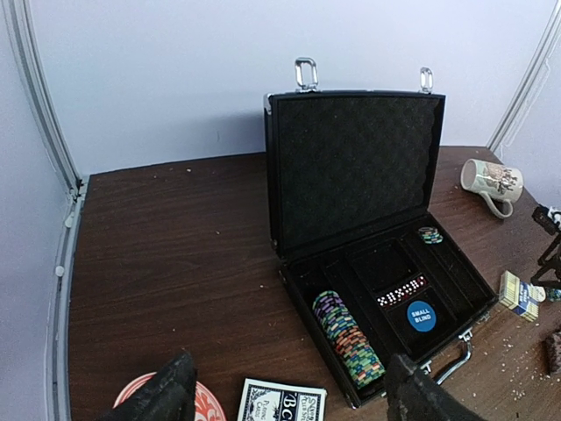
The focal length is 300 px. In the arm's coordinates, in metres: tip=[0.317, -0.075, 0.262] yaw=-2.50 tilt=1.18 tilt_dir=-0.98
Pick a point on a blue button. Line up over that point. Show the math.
Blue button: pixel (422, 316)
Where the gripper would land: below the image
Offset right in the image ≈ 0.219 m
Offset up in the image ≈ 0.132 m
Image right, in the arm's axes = (cos(yaw), sin(yaw)) = (cos(-2.50), sin(-2.50)) = (-0.801, -0.598)
Image up, in the arm's axes = (-sin(yaw), cos(yaw)) = (0.598, -0.801)
Move = offset right × image right + offset up × image up = 0.219 × (-0.801, -0.598) + 0.132 × (0.598, -0.801) = (-0.096, -0.237) m
Goal = tip + move = (0.317, -0.075) + (-0.096, -0.237) = (0.221, -0.312) m
Length of the move = √((-0.096)² + (-0.237)²) = 0.256 m
Lined up to begin with (within 0.02 m)? 0.256 ≥ 0.02, so no
